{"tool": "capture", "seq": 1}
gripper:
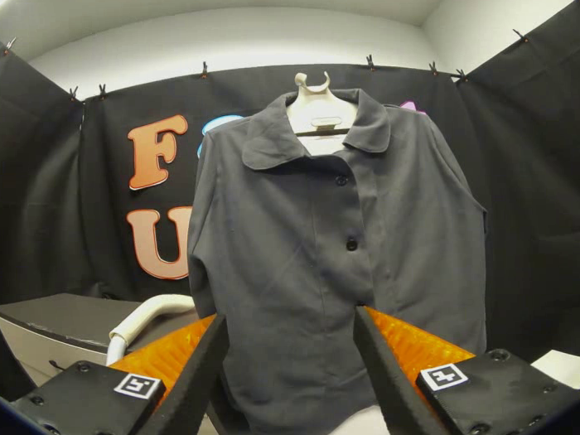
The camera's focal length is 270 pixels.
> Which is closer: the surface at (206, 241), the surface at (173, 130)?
The surface at (206, 241)
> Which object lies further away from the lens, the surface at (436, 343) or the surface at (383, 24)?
The surface at (383, 24)
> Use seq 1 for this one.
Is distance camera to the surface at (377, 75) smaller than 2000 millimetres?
Yes
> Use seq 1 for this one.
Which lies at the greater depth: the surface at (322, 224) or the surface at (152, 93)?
The surface at (152, 93)
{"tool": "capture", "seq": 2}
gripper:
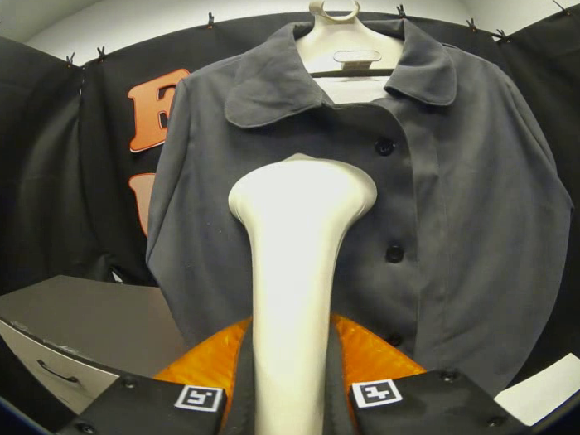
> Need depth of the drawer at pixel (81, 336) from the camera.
298 millimetres
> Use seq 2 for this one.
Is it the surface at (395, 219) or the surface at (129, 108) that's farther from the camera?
The surface at (129, 108)
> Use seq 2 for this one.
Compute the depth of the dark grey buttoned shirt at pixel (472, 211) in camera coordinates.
217 millimetres
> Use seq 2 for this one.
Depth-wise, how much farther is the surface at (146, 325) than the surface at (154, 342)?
53 millimetres
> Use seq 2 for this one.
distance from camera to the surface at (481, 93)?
215 millimetres
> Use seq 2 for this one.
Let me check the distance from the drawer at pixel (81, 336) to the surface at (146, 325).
126 millimetres
